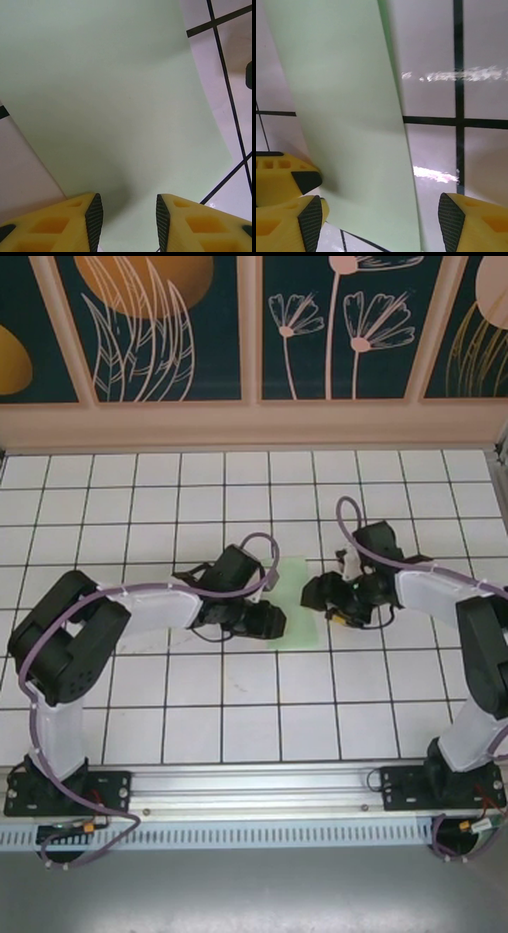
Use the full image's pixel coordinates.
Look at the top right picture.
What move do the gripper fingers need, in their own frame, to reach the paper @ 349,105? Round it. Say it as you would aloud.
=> Two centimetres left, then three centimetres up, then six centimetres forward
